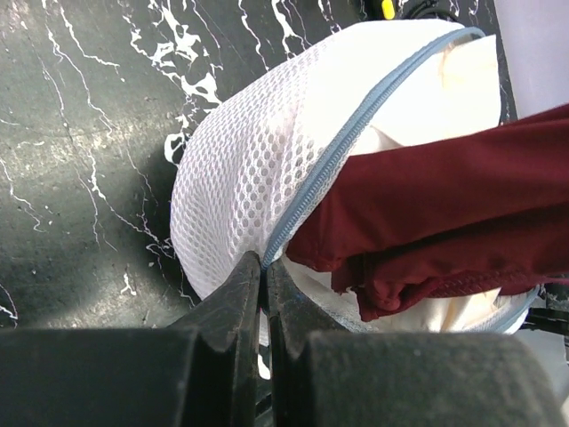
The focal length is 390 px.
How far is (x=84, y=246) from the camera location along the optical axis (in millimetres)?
229

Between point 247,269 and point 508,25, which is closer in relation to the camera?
point 247,269

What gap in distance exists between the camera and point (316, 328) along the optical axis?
7.9cm

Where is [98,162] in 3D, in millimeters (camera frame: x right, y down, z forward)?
(-117, -32, 235)

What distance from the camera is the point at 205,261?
16.9 centimetres

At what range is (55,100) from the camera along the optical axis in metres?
0.222

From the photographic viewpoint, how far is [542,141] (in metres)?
0.126

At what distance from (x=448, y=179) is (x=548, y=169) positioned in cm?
2.9

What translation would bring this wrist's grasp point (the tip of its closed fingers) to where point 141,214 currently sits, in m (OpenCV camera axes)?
(-0.086, -0.018, 0.101)

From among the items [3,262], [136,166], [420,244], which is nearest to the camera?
[420,244]

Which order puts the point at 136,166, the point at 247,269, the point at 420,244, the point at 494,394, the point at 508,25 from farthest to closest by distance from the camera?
the point at 508,25, the point at 136,166, the point at 420,244, the point at 247,269, the point at 494,394

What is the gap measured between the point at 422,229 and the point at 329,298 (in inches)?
2.08

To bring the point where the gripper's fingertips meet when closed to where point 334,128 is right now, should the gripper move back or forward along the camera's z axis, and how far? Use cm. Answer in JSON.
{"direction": "back", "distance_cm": 1.8}

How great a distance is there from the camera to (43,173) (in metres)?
0.217

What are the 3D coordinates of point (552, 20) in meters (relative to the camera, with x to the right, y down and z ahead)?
(0.384, -0.276, 0.564)

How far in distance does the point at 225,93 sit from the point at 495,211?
0.217 meters

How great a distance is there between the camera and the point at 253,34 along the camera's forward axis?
1.011ft

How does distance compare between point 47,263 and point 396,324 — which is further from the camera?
point 47,263

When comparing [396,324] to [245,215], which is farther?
[396,324]

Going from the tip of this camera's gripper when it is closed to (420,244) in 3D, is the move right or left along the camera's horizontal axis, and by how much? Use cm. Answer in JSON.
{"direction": "right", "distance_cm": 6.0}

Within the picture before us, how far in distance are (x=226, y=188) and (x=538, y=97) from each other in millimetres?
640

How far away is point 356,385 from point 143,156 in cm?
24.8

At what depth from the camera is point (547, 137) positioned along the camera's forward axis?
0.125 metres

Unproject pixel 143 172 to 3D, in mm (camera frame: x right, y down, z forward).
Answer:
(-94, -27, 252)

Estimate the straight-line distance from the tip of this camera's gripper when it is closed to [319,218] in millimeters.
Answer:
28

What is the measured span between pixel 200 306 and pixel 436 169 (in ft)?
0.307

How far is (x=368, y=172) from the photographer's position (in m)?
0.145
